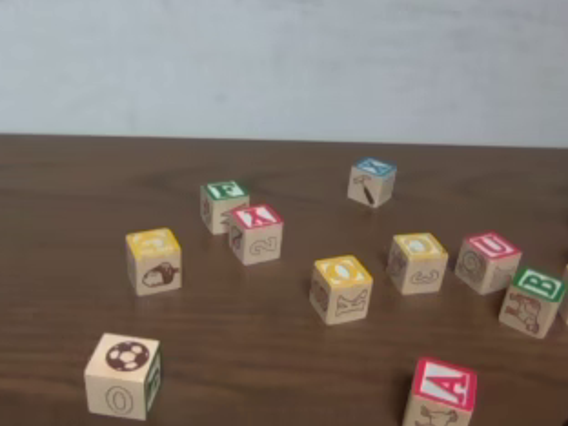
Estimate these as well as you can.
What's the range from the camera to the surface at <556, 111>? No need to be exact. 66 centimeters
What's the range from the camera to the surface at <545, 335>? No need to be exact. 38 centimeters
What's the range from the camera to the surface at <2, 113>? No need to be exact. 59 centimeters
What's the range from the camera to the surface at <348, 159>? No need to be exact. 61 centimeters
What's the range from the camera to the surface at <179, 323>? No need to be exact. 37 centimeters
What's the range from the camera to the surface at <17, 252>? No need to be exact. 42 centimeters
